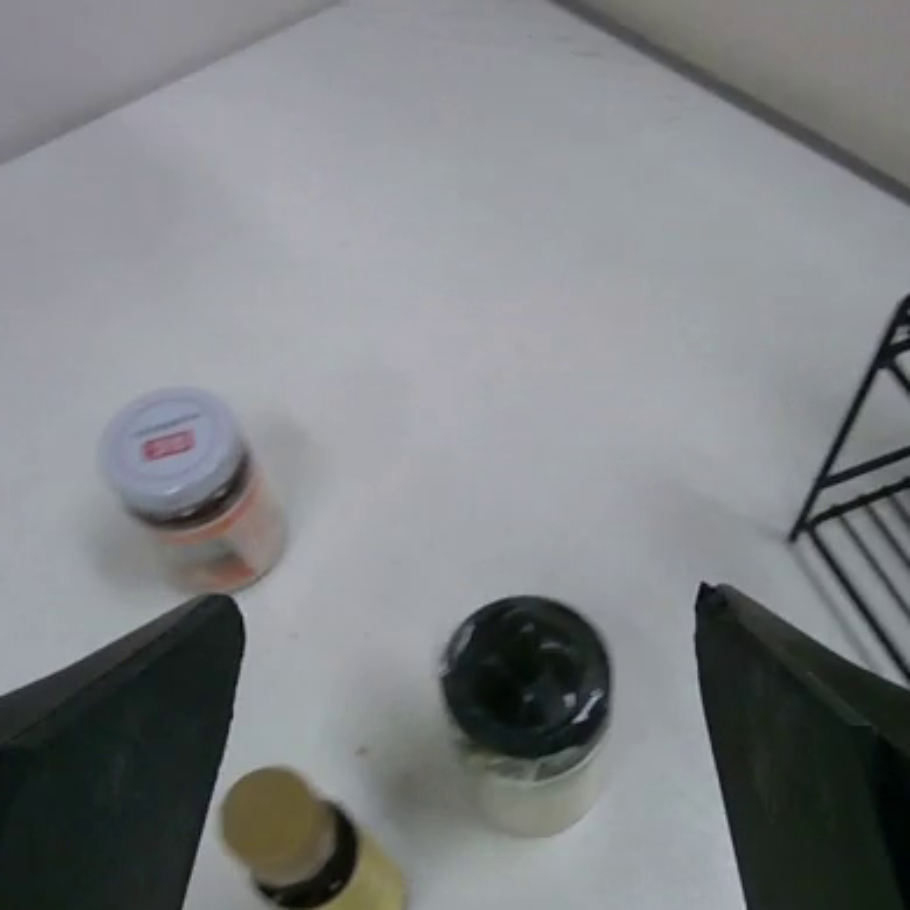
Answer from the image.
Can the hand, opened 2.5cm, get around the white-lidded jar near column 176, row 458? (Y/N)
N
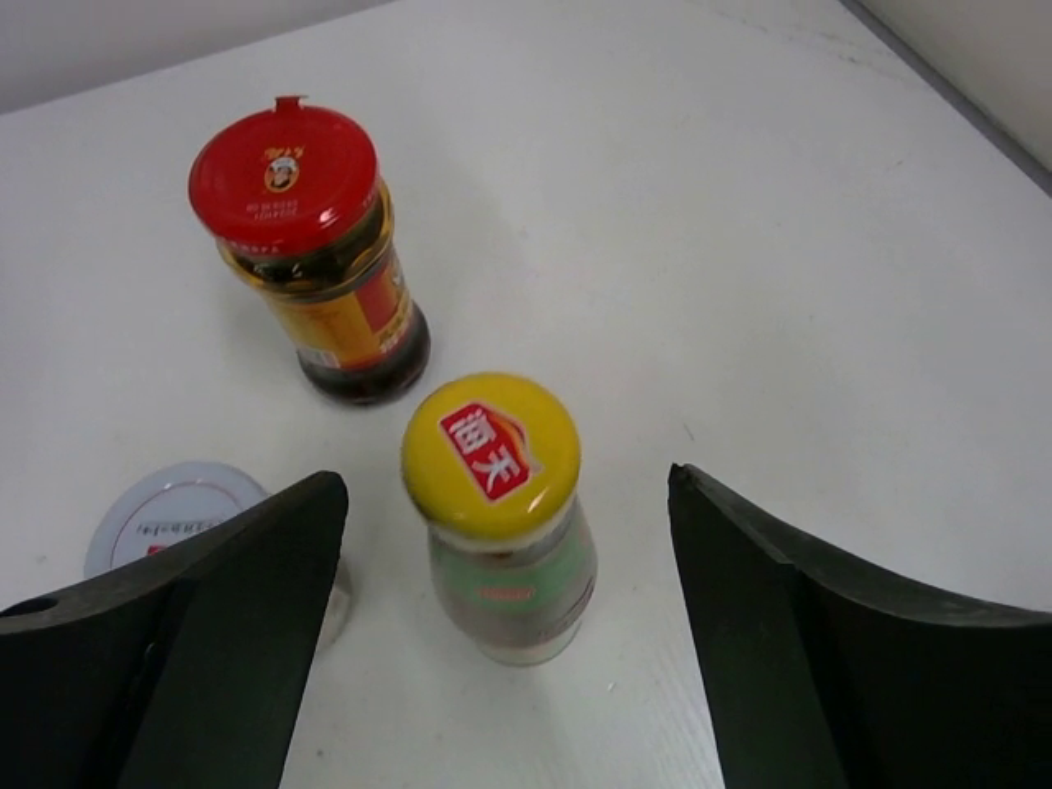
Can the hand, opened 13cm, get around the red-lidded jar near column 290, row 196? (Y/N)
Y
